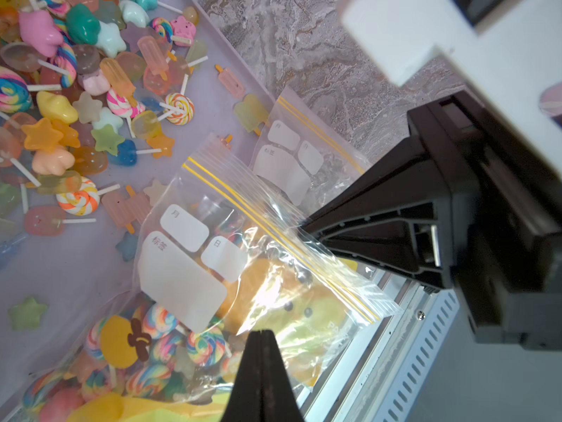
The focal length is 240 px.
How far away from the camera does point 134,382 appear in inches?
5.40

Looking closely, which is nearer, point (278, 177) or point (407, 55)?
point (407, 55)

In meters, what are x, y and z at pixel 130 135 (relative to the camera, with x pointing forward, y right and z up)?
(0.189, -0.127, 0.060)

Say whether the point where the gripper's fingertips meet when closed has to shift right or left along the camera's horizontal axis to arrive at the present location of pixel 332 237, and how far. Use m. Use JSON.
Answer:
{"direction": "right", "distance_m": 0.039}

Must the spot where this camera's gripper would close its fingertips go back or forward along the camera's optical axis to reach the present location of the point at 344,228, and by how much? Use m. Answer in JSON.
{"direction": "forward", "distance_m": 0.037}

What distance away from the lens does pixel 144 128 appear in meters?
0.19

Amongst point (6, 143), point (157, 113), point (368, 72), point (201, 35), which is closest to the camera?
point (6, 143)

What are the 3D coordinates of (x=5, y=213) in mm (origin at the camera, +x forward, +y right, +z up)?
(150, -193, -2)

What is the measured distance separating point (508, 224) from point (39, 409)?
257 mm

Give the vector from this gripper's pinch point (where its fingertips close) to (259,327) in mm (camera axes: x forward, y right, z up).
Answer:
(59, -6, -22)

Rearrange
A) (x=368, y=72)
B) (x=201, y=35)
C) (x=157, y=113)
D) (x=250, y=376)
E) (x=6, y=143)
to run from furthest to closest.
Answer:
(x=368, y=72), (x=201, y=35), (x=157, y=113), (x=6, y=143), (x=250, y=376)

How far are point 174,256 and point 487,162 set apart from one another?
0.16 metres

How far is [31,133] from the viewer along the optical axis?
14.0 cm

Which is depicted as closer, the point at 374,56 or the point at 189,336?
the point at 374,56

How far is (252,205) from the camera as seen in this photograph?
0.467ft

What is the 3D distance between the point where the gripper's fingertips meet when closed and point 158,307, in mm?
78

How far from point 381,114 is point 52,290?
37.1 cm

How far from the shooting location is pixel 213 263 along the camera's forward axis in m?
0.14

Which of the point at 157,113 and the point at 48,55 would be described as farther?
the point at 157,113

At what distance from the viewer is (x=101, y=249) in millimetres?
175

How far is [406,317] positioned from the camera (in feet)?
0.97

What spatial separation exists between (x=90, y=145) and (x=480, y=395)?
515mm

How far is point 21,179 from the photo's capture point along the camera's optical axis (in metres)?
0.15

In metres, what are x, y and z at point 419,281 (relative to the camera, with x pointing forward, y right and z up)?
(0.135, 0.074, -0.035)

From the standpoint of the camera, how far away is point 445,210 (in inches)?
3.92

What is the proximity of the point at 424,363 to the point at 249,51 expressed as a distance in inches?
15.36

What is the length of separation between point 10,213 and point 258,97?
8.53 inches
